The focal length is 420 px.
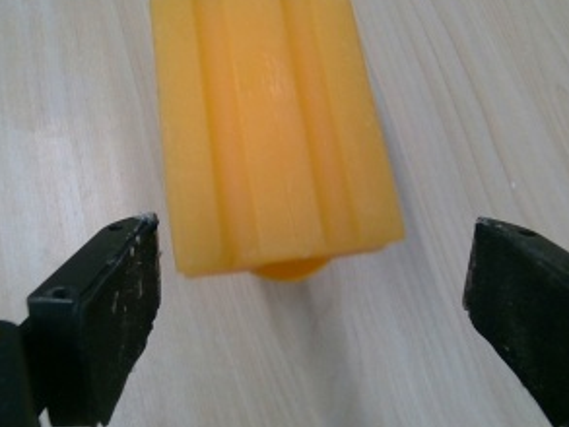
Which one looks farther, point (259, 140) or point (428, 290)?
point (428, 290)

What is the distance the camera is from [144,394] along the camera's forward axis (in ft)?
0.637

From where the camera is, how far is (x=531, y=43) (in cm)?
25.5

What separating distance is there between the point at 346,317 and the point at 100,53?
0.639 feet

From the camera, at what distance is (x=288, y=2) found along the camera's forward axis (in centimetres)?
14.9

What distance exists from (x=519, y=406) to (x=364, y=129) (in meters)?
0.167

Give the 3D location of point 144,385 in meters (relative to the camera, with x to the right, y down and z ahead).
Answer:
(-0.065, 0.080, 0.195)

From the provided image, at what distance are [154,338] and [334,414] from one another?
93mm

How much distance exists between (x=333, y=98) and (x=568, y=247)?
0.563 ft

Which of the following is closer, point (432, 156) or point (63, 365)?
point (63, 365)

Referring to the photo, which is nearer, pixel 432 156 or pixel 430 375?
pixel 430 375

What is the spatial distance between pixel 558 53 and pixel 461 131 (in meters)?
0.085

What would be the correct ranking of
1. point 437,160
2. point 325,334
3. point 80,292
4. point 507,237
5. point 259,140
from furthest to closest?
point 437,160 → point 325,334 → point 259,140 → point 507,237 → point 80,292

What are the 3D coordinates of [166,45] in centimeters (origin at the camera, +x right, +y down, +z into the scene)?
(-4.0, -5.7, 14.1)

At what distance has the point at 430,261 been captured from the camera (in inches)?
8.70

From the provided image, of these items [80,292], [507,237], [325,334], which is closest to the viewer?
[80,292]

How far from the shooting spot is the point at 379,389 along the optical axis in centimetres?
20.5

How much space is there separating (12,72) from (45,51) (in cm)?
2.1

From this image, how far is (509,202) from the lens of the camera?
0.760 ft

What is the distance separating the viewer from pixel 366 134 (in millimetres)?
139

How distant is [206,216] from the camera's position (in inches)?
5.03

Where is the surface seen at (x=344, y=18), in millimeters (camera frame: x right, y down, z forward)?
(21, -69, 149)

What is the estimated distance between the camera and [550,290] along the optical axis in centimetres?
7.3
